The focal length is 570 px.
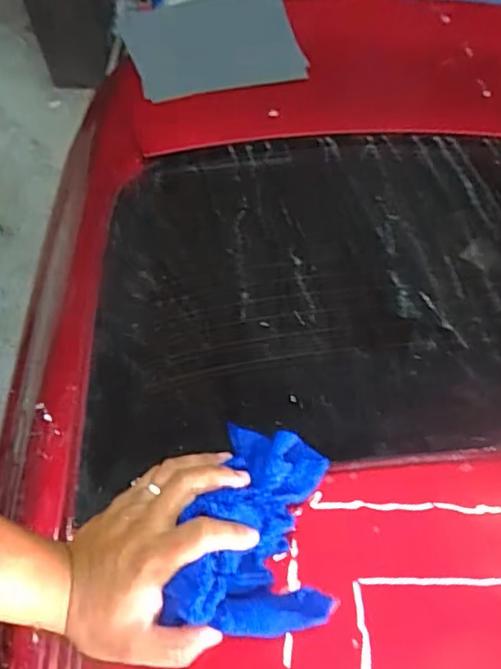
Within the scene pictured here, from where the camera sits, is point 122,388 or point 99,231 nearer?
point 122,388

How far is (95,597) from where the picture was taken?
385mm

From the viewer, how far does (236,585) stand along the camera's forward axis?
15.95 inches

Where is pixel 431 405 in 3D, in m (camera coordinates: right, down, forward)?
(0.169, 0.066, 0.520)

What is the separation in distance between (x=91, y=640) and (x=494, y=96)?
1041 millimetres

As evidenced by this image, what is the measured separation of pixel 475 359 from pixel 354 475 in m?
0.188

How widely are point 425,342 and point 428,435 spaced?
0.111 m

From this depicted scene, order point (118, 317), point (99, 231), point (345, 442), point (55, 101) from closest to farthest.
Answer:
point (345, 442) → point (118, 317) → point (99, 231) → point (55, 101)

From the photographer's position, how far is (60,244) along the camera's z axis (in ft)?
3.034

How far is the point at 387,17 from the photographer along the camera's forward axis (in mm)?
1049

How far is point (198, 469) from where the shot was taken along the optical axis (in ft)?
1.390

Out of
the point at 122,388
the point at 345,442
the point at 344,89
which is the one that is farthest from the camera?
the point at 344,89

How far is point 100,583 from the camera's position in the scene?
0.391 m

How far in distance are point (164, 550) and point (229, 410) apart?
164 mm

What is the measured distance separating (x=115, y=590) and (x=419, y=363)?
342 millimetres

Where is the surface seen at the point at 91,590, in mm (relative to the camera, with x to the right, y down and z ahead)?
(-108, 175, 388)

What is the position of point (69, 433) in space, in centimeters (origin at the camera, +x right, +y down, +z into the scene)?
(-17.1, 9.4, 54.3)

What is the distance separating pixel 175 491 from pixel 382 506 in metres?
0.184

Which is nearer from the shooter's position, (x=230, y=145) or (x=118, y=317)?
(x=118, y=317)

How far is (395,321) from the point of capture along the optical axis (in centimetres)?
58.9

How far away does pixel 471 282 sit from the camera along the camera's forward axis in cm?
63.4

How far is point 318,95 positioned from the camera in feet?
3.159

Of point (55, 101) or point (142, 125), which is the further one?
point (55, 101)
